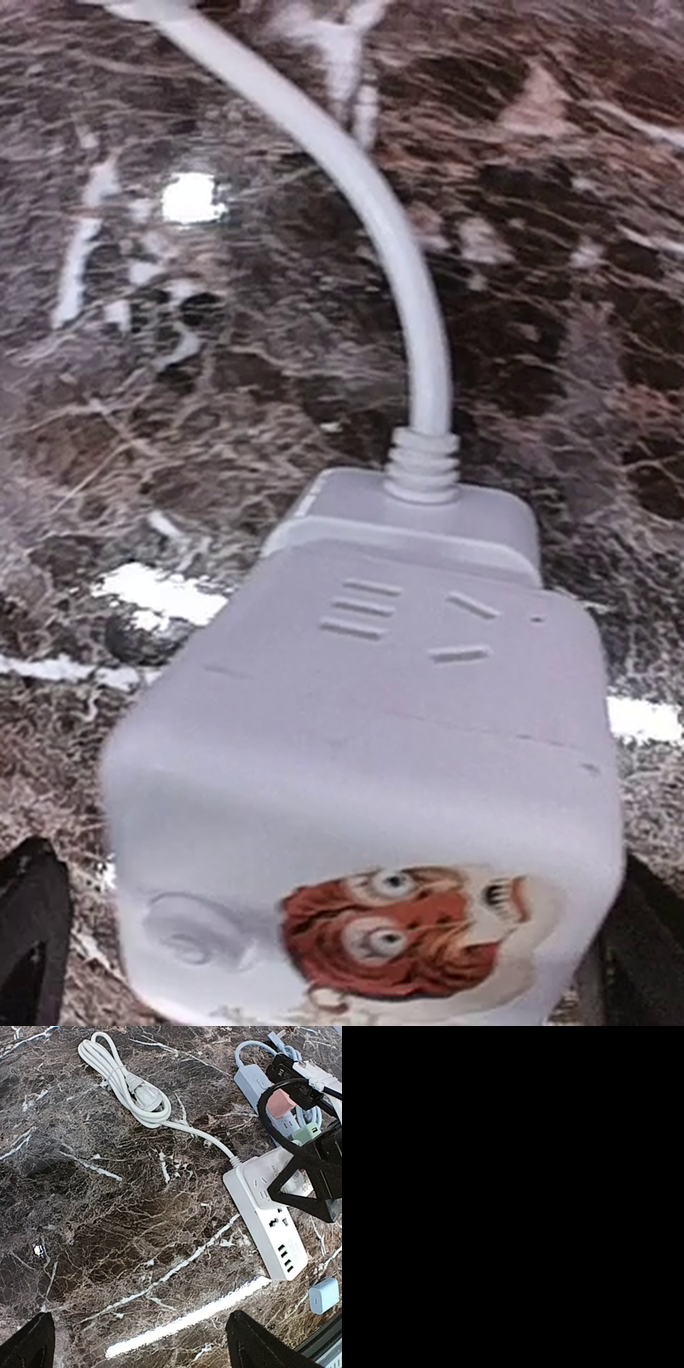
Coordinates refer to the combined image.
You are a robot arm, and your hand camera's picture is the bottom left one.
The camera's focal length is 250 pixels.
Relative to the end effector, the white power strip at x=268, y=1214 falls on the right.
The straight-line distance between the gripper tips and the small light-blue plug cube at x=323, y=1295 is 31.6 centimetres.
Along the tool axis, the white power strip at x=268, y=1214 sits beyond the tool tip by 17.2 centimetres.
